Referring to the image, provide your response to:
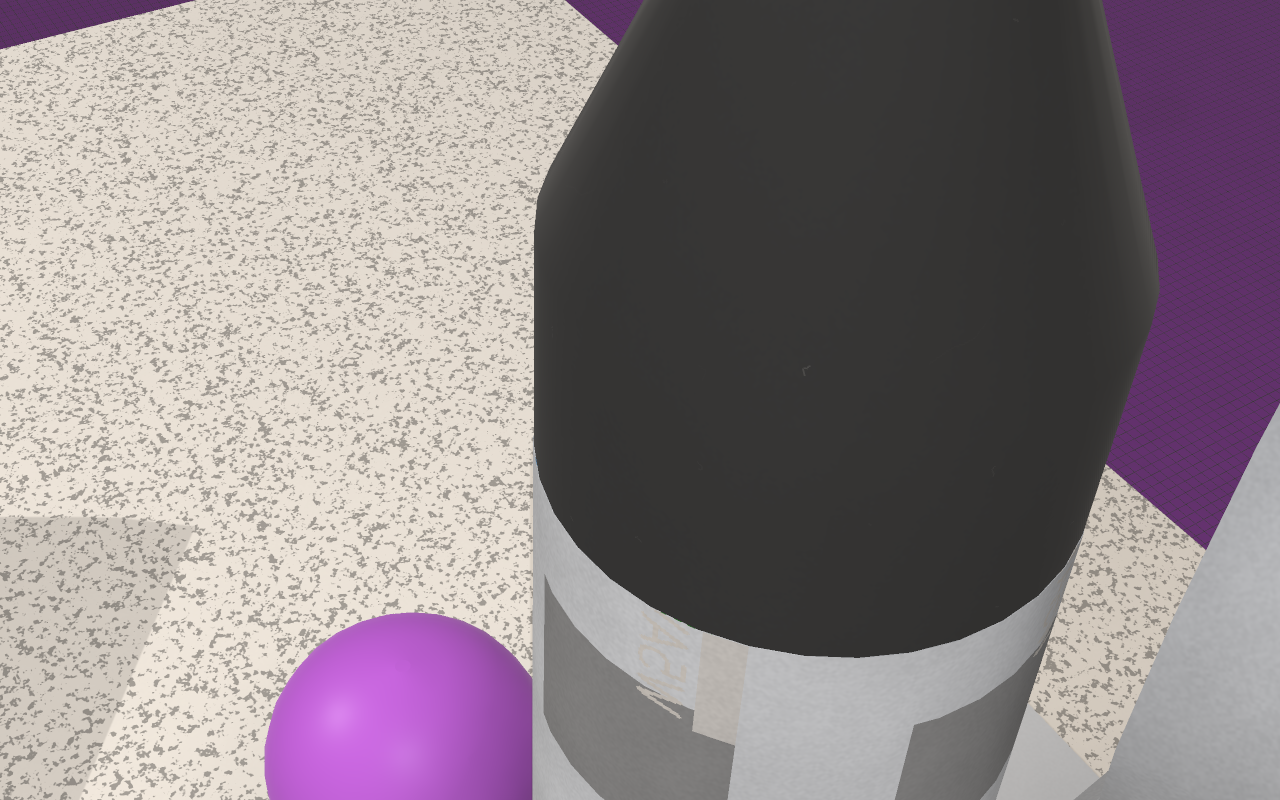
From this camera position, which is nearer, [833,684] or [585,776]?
[833,684]

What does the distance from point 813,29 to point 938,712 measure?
0.093m

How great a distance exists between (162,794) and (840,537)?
0.729 ft

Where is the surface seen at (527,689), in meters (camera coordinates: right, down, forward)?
(-0.022, 0.057, 0.327)

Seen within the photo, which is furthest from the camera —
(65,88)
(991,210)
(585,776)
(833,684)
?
(65,88)

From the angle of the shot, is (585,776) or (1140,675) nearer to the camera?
(585,776)

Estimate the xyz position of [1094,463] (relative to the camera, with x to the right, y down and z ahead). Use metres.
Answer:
(0.054, 0.008, 0.200)

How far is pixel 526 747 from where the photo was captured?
31.9cm

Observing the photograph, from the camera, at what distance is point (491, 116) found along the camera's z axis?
55.4 centimetres

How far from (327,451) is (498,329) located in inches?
2.59

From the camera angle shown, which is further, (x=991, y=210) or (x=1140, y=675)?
(x=1140, y=675)

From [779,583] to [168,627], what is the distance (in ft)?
0.776

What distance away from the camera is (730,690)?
8.21 inches

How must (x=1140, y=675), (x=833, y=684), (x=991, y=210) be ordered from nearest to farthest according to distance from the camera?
(x=991, y=210) < (x=833, y=684) < (x=1140, y=675)

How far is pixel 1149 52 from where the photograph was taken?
7.443 ft

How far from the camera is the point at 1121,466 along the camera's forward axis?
5.484 feet

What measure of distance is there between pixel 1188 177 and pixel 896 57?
201.1 cm

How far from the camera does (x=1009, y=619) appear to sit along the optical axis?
20.8cm

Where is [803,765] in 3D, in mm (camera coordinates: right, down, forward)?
(21, 47, 216)

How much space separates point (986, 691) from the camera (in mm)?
217

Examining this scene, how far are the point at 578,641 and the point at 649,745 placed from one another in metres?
0.017

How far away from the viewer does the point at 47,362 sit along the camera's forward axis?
456 millimetres

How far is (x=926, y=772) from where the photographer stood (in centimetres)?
22.3
